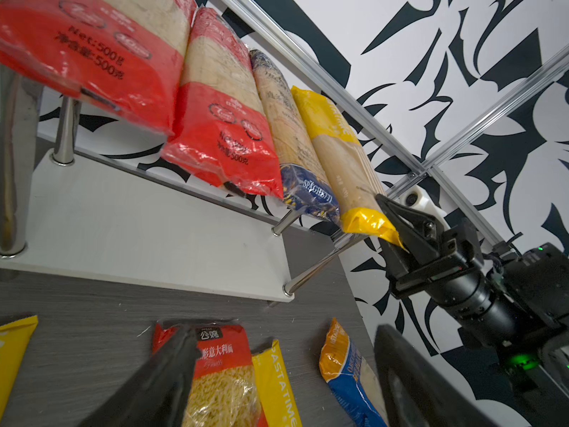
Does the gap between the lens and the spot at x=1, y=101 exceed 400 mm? No
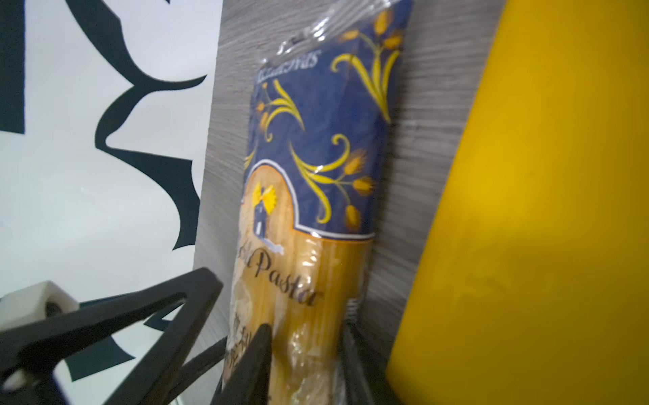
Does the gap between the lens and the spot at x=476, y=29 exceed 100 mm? No
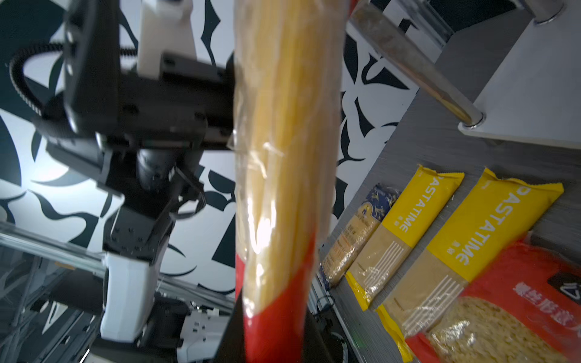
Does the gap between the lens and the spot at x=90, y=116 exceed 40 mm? Yes
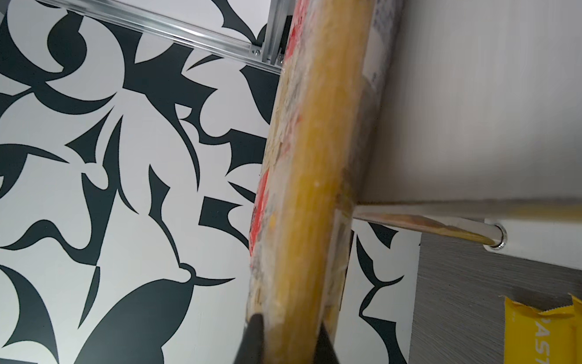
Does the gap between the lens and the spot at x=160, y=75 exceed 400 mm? Yes
